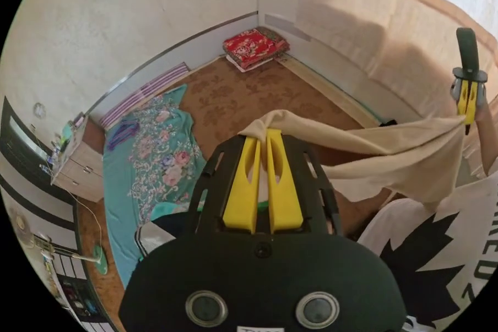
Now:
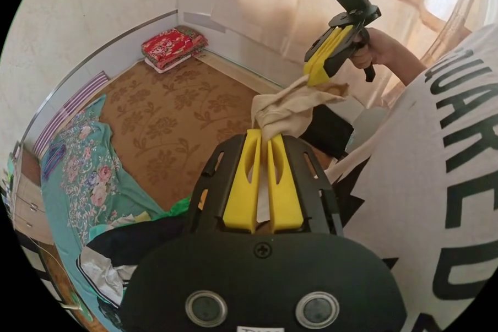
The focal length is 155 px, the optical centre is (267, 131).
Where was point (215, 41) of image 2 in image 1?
[297, 48]
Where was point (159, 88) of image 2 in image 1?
[242, 87]
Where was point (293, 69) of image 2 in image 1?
[378, 90]
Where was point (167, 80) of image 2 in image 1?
[250, 80]
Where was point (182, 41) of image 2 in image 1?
[265, 44]
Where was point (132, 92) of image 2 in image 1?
[214, 86]
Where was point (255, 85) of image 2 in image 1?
[337, 99]
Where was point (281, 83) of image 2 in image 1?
[365, 102]
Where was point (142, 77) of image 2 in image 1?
[224, 73]
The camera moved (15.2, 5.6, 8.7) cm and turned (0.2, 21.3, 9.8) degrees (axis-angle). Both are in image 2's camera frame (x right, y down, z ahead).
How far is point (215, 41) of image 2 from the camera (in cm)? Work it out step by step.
Match in image 1: (297, 48)
Lens distortion: too large to triangulate
Estimated depth ≈ 137.7 cm
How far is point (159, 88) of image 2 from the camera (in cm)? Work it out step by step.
Match in image 1: (242, 87)
Lens distortion: too large to triangulate
Estimated depth ≈ 113.0 cm
